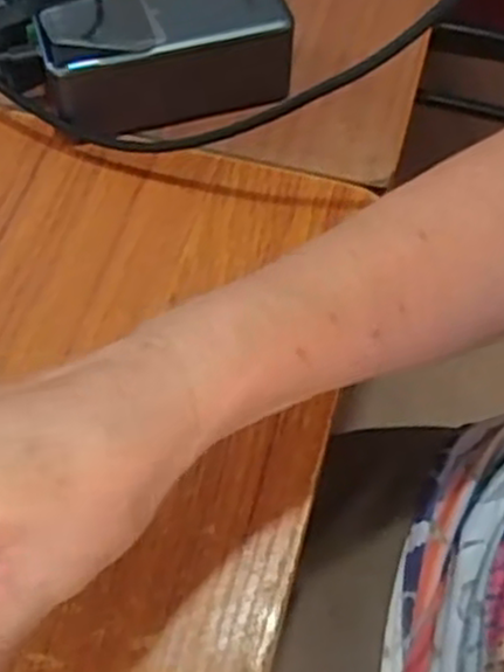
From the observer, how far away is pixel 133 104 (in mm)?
449

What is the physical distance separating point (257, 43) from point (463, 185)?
0.579ft

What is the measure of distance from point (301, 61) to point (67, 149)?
0.486 ft

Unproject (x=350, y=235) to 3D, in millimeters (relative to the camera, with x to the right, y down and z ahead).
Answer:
(35, -36, 296)

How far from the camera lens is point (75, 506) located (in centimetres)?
22.8

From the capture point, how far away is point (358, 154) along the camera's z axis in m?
0.451

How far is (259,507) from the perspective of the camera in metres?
0.352

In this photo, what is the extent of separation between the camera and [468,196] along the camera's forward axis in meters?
0.305

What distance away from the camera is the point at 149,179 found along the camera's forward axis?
442 mm

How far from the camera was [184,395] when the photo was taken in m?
0.245

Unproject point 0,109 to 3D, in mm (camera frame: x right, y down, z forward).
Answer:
(-140, -126, 465)

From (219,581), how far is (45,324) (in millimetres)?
148

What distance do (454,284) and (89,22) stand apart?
248 mm

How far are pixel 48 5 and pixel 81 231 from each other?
125mm

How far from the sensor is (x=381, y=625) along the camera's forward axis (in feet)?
1.405

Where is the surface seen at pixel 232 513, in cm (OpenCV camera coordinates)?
(-0.9, 7.6, 35.0)

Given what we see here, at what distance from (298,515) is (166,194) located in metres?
0.186

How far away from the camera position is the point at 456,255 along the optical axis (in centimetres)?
29.7
